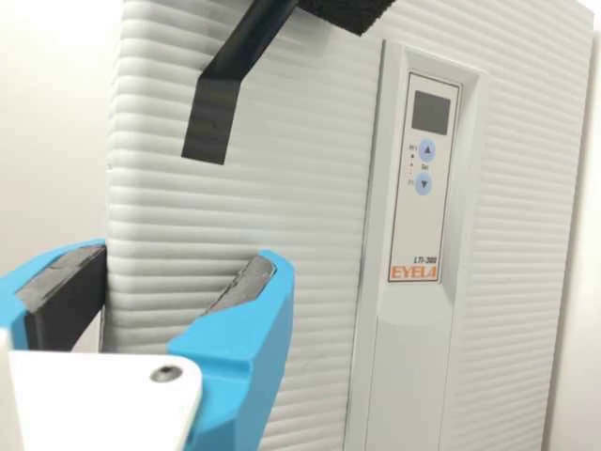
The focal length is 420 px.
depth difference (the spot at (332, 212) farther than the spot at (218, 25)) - 2 cm
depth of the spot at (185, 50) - 10 cm
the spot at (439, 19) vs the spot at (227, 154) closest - the spot at (227, 154)
